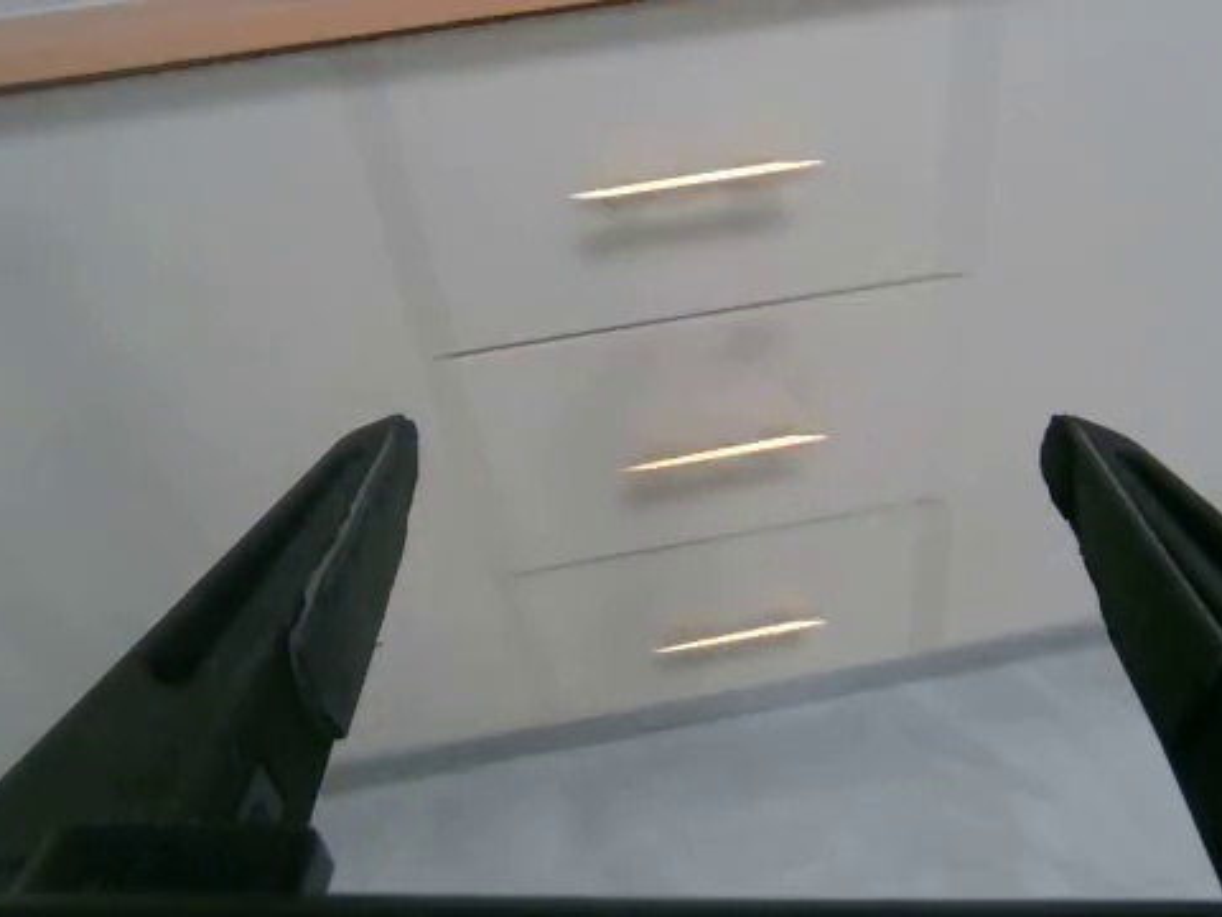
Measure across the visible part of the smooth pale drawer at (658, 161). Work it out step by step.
Physical size ≈ 41.6 cm
Endpoints: (409, 199), (983, 113)
Size in pixels = √((983 - 409)² + (199 - 113)²) = 580 px
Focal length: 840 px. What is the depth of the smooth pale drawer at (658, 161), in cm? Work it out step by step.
Depth = focal length · physical size / size in pixels = 840 · 41.6 / 580 = 60.2 cm
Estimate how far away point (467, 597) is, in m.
0.786
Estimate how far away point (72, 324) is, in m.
0.579
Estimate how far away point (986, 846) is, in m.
0.854
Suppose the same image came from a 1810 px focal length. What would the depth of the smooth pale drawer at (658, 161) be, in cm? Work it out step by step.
Depth = focal length · physical size / size in pixels = 1810 · 41.6 / 580 = 129.8 cm
